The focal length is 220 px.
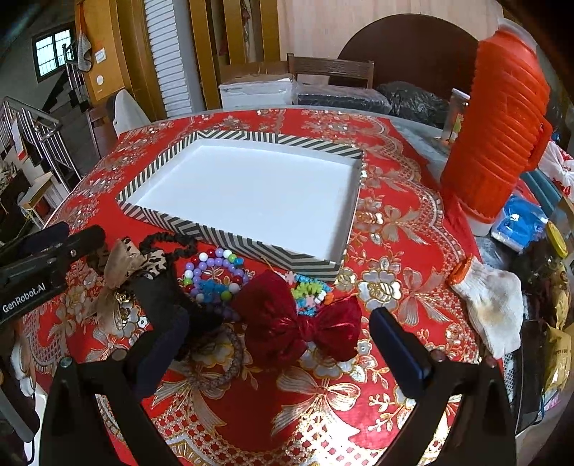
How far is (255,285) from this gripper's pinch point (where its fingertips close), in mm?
54

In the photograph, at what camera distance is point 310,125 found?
18.08 inches

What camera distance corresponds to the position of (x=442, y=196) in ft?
0.851

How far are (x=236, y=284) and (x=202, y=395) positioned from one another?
0.105 m

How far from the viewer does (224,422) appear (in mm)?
131

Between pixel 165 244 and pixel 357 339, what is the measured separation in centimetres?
23.8

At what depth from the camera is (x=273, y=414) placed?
136mm

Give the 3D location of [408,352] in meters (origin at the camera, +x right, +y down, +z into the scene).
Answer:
(0.050, 0.041, 0.065)

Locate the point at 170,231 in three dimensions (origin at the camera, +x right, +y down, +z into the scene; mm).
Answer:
(-137, -18, 259)

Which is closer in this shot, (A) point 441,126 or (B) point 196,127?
(B) point 196,127

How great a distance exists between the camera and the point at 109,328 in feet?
0.586

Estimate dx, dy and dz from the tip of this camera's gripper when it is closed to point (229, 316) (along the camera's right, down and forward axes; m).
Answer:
(-0.042, 0.026, 0.053)

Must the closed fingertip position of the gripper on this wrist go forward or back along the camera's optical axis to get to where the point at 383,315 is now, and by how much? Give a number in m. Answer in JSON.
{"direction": "back", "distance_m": 0.040}

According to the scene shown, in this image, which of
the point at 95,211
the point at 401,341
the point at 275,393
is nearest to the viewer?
the point at 401,341

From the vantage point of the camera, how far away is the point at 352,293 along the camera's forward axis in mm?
200

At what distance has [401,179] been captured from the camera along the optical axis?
1.032 ft

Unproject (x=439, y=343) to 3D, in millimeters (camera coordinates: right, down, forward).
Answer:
(159, 96, 156)

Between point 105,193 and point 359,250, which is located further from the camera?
point 105,193

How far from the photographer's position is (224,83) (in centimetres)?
63.6

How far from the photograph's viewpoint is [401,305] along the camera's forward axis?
186 mm

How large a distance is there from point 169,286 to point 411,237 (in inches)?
10.91

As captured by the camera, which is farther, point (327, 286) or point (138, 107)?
point (138, 107)

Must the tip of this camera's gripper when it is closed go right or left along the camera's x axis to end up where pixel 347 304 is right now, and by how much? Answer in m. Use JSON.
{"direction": "right", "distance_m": 0.059}

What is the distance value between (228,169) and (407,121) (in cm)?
59.6

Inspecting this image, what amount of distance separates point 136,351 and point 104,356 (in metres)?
0.183

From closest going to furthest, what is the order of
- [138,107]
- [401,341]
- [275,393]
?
[401,341], [275,393], [138,107]

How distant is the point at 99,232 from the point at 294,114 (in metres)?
0.540
